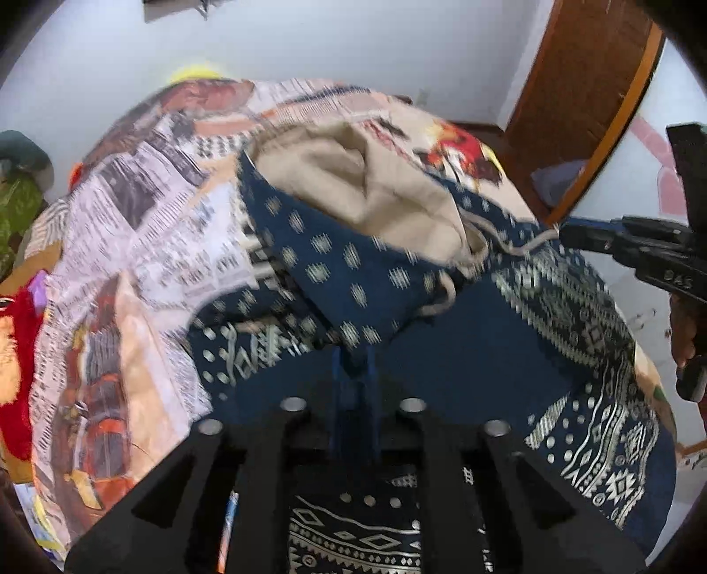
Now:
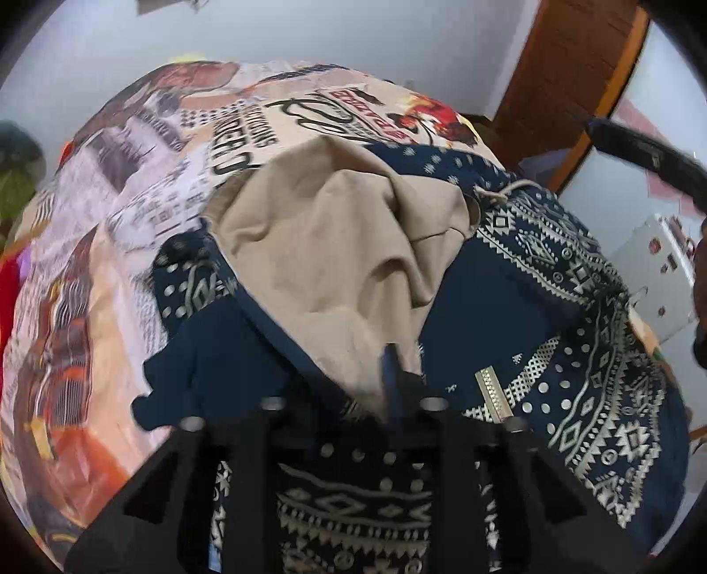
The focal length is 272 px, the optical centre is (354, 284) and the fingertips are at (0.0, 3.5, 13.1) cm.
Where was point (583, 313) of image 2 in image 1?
[592, 373]
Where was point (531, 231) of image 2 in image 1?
[554, 291]
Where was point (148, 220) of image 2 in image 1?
[176, 278]
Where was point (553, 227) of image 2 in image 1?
[573, 285]
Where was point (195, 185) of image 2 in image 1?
[224, 246]
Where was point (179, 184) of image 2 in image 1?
[207, 241]
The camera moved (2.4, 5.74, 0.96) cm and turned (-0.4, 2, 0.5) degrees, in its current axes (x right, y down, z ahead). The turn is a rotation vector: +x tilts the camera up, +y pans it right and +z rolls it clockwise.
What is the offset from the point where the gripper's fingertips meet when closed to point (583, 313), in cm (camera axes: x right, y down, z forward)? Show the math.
Same point in image 1: (592, 373)
Lens distortion: too large to triangulate
Estimated depth ≈ 17.6 cm
Right of the camera ≈ 20.3 cm
Down from the camera ≈ 2.6 cm
Offset = (right, down, depth) − fingertips = (20.3, 2.6, 17.6) − (0.0, 3.5, 13.1) = (20.3, -0.9, 4.5) cm
Between the fingers? no
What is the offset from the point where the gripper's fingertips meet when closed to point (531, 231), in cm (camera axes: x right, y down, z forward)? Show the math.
Same point in image 1: (554, 291)
Lens distortion: too large to triangulate
Estimated depth ≈ 22.7 cm
Right of the camera ≈ 17.7 cm
Down from the camera ≈ -5.4 cm
Offset = (right, down, depth) − fingertips = (17.7, -5.4, 22.7) − (0.0, 3.5, 13.1) = (17.7, -8.9, 9.6) cm
Between the fingers? no
